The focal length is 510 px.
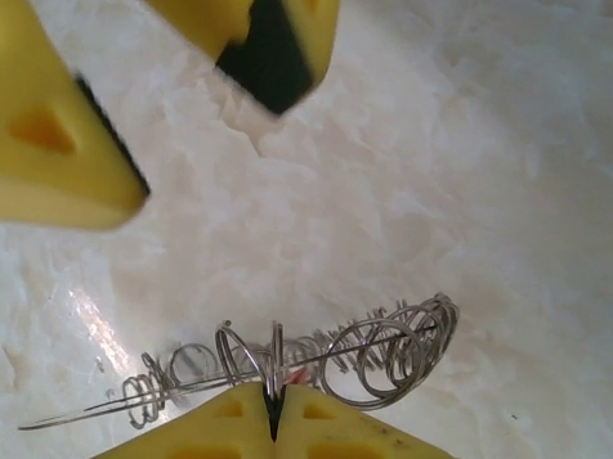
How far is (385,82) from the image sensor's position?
0.885 ft

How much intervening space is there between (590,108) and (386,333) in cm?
14.6

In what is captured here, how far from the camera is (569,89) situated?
0.834 feet

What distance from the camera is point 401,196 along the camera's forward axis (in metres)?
0.26

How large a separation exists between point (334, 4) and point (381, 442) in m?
0.06

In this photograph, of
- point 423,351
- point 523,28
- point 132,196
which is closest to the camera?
point 132,196

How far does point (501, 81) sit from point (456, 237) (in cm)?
8.3

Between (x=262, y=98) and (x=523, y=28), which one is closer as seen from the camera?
(x=262, y=98)

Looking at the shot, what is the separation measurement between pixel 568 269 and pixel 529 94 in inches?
3.46

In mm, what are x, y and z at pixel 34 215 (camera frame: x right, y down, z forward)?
(-33, -2, 58)

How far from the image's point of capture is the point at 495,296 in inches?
9.52

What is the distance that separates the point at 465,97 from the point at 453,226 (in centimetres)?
6.8

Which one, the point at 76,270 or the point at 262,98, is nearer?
the point at 262,98

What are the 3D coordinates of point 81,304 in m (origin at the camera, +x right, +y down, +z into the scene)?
(-0.124, 0.041, 0.273)

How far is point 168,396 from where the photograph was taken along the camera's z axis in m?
0.26

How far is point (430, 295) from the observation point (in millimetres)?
246

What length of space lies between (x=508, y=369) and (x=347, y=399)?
0.244ft

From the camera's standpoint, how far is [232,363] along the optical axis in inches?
9.85

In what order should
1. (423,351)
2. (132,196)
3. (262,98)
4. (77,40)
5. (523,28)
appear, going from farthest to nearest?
(77,40), (523,28), (423,351), (262,98), (132,196)

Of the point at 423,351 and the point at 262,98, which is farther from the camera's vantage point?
the point at 423,351

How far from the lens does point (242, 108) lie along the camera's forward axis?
0.28 meters

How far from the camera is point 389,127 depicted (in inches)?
10.42

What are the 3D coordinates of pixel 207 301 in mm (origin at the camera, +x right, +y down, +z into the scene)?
(-51, 38, 262)
